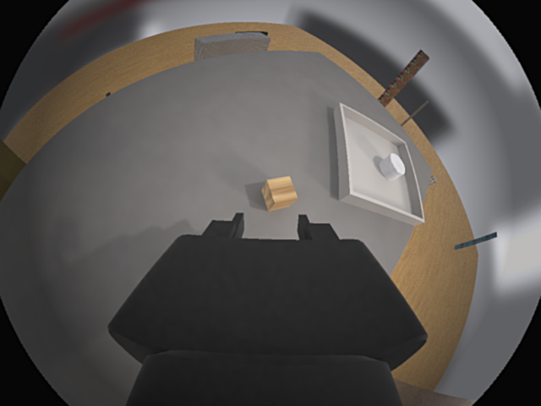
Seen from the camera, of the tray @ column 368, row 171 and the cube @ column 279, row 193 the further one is the tray.
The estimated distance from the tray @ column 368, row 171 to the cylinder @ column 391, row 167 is 5 cm.
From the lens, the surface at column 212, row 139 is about 24 cm away.
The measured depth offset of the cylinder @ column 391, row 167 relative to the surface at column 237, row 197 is 7 cm.
